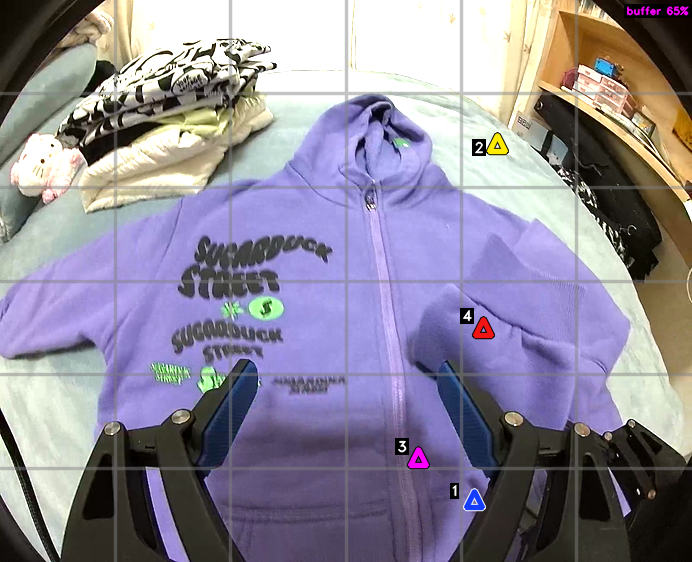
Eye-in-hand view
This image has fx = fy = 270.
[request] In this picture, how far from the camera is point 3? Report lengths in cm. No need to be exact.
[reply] 14 cm.
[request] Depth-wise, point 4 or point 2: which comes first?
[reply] Point 4.
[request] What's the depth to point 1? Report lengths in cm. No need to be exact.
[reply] 12 cm.
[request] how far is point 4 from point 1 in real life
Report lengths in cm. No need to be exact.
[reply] 12 cm.
